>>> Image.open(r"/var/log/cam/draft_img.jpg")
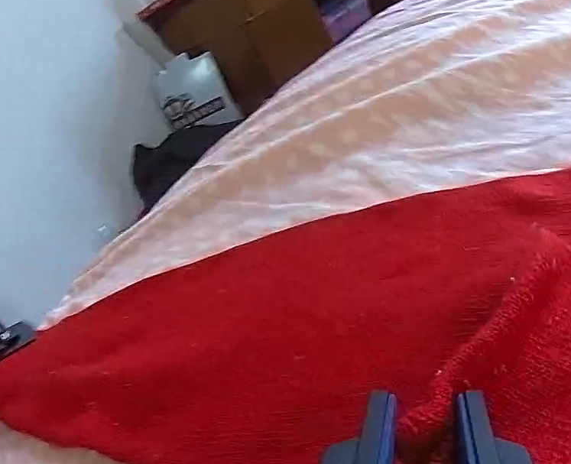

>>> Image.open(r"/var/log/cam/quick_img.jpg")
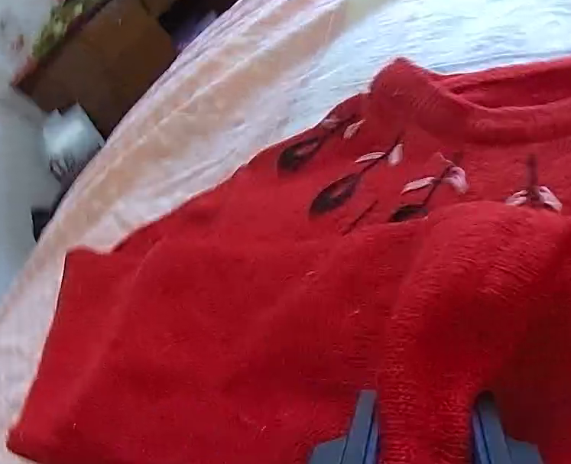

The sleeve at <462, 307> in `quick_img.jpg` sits 10.7cm from the camera.
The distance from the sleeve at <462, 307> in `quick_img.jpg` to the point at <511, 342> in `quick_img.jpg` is 1.6cm.
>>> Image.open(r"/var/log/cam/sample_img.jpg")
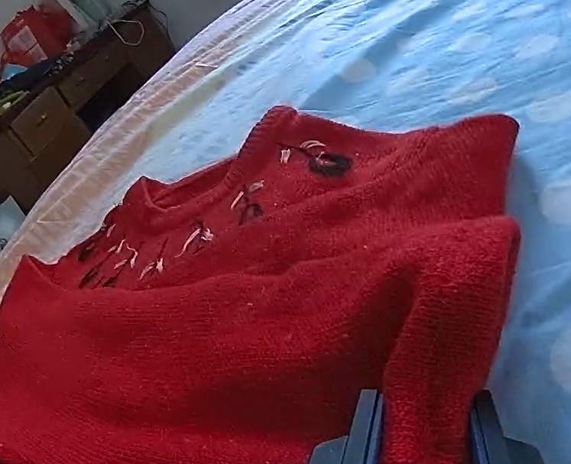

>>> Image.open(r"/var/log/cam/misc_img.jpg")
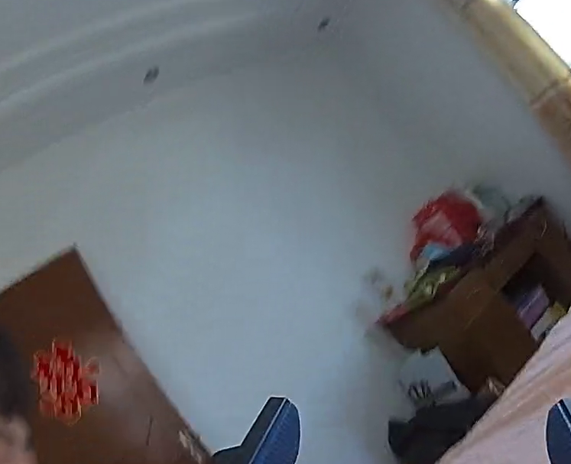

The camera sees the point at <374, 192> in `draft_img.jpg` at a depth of 21.8cm.
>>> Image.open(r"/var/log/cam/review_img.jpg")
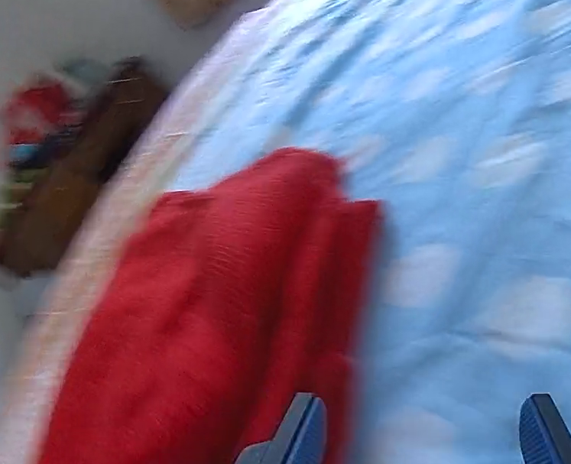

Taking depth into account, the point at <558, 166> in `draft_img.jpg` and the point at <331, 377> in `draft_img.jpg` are 12.6cm apart.
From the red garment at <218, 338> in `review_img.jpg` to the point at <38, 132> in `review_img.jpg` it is 231.8cm.
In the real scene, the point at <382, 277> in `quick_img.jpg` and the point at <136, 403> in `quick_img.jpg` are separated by 11.2cm, point to point.
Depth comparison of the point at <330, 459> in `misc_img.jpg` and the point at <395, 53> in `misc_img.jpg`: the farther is the point at <395, 53> in `misc_img.jpg`.
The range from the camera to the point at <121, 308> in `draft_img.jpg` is 25.8cm.
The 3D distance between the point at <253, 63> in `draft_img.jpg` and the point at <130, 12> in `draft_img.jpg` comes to 63.6cm.
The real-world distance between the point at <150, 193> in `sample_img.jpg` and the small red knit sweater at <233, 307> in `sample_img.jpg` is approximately 19.9cm.
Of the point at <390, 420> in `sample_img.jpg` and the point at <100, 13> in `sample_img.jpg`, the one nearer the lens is the point at <390, 420> in `sample_img.jpg`.
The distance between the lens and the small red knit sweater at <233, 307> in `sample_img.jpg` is 17.5cm.
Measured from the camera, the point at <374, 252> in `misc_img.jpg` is 265.7cm away.
